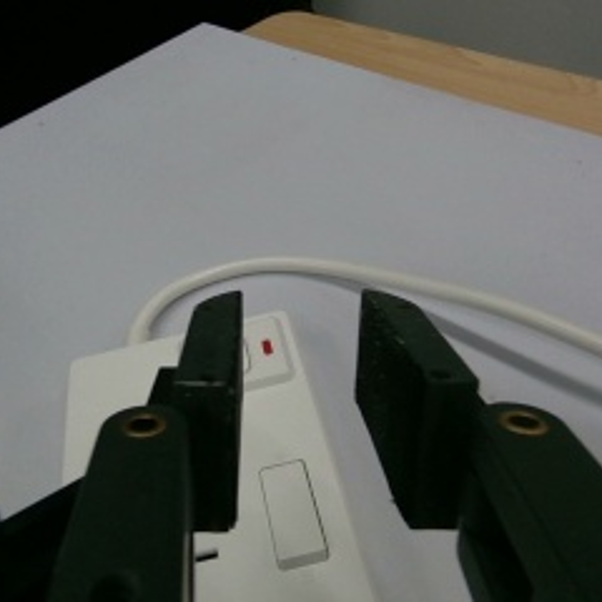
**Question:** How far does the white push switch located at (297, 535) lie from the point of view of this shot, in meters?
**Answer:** 0.148 meters

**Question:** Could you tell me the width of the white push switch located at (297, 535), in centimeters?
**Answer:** 1.4 centimeters

